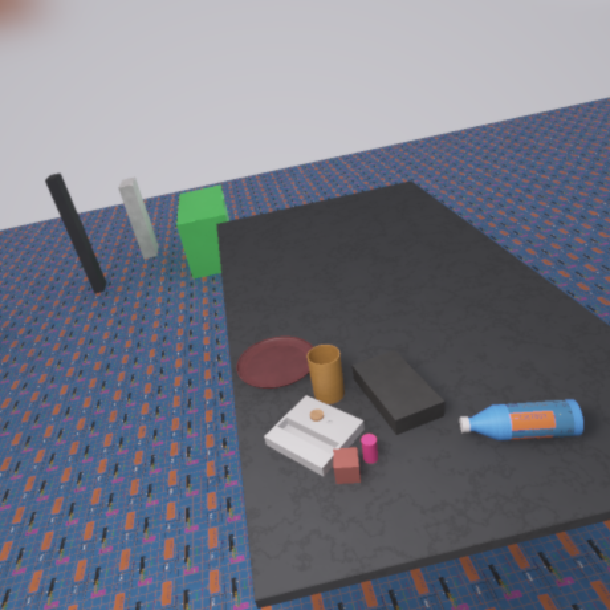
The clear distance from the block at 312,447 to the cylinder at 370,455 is 38 mm.
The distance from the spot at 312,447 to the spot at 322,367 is 174 mm.
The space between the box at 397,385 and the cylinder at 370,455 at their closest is 65 mm.
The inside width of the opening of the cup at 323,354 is 69 mm.
